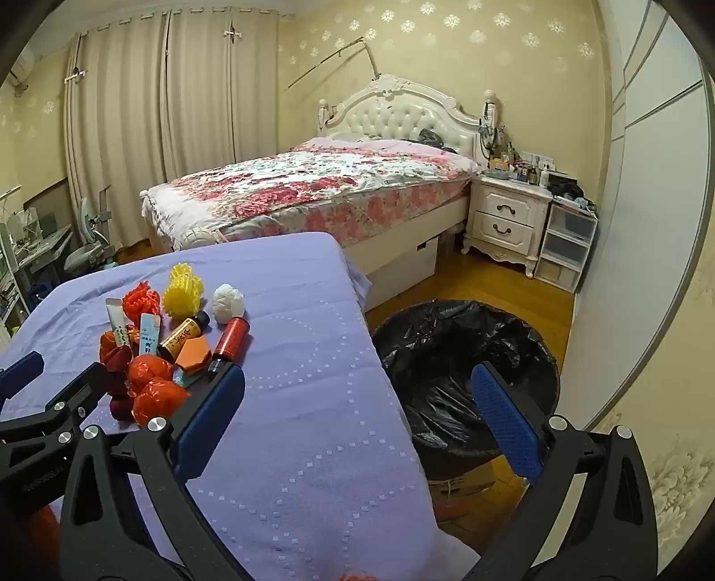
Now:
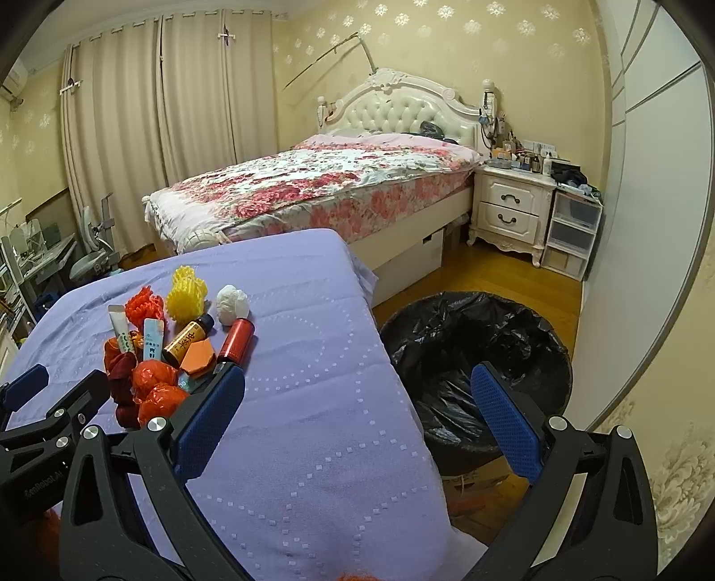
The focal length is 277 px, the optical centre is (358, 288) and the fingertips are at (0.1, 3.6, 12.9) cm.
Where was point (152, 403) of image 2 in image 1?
[147, 397]
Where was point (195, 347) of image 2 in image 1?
[190, 344]
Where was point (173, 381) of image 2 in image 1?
[168, 376]
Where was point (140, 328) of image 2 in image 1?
[136, 323]
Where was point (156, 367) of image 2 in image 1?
[152, 361]
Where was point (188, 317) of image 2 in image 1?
[185, 313]
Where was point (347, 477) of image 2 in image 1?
[337, 474]
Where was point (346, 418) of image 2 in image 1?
[337, 418]
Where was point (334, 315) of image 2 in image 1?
[327, 317]
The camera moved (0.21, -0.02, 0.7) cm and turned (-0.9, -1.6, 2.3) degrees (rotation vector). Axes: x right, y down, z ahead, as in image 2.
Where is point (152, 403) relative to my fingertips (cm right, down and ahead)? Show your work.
Match in image 1: (147, 397)
Lens distortion: significant, but it mostly cancels in the depth
Corrected for the turn = (147, 397) rotated by (0.9, 1.6, -2.3) degrees = (165, 398)
Disparity in x = 165 - 152 = 13 px
Pixels from centre = 165 - 358 = -193 px
Depth = (focal length * move right - pixels from centre * move ahead) / disparity = (277 * 0.21 - (-193) * 0.7) / 13 = (58.17 - (-135.1)) / 13 = 193.27 / 13 = 14.9 cm
Right of the camera ~ -15.3 cm
Down from the camera ~ 8.6 cm
From the fingertips = (right, down, depth) - fingertips = (-15.3, 8.6, 14.9) - (0.1, 3.6, 12.9) = (-15.4, 5.0, 2.0) cm
Between the fingers? no
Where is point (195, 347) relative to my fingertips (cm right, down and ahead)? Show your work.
Match in image 1: (190, 344)
Lens distortion: too large to triangulate
Depth by eye ~ 23.0 cm
Right of the camera ~ -15.9 cm
Down from the camera ~ 5.8 cm
From the fingertips = (right, down, depth) - fingertips = (-15.9, 5.8, 23.0) - (0.1, 3.6, 12.9) = (-16.0, 2.2, 10.1) cm
Between the fingers? no
